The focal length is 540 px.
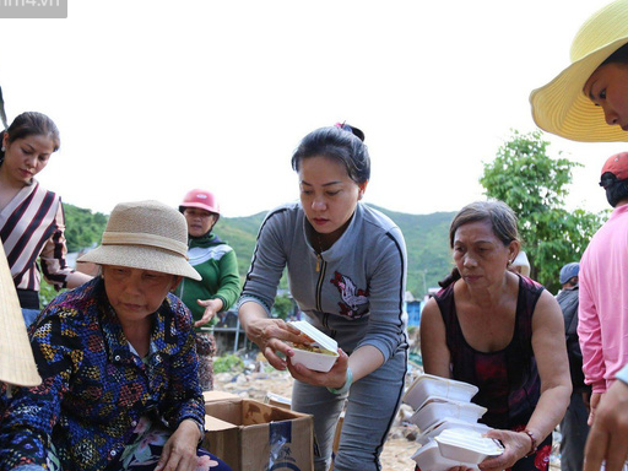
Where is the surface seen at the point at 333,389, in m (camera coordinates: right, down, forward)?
(0.08, 0.64, 2.22)

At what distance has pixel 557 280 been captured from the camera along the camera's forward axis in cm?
1090

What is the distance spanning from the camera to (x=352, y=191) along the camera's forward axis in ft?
8.08

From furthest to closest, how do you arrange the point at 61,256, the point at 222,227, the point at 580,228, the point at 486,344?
the point at 222,227, the point at 580,228, the point at 61,256, the point at 486,344

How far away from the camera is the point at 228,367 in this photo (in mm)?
13547

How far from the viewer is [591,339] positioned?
2.69 metres

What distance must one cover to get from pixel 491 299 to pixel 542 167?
370 inches

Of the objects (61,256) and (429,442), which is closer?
(429,442)

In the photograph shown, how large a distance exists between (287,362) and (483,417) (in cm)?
112

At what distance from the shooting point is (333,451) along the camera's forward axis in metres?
3.29

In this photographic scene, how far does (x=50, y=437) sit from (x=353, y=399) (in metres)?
1.28

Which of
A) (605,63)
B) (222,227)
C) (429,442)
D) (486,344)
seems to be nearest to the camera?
(605,63)

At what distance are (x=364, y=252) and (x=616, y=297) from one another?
3.76ft

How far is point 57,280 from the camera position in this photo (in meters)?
3.21

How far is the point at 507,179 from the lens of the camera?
11.0 metres

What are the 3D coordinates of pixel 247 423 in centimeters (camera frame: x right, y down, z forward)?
(-36, 100, 287)

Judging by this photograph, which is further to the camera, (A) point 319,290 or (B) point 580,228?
(B) point 580,228

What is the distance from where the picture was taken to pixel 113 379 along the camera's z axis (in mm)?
1998

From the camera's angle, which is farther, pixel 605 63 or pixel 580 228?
pixel 580 228

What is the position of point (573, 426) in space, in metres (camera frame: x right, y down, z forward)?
(1.70, 1.25, 3.51)

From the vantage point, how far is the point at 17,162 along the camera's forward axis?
3003mm

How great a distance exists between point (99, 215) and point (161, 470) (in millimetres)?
23783

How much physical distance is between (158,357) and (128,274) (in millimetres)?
384
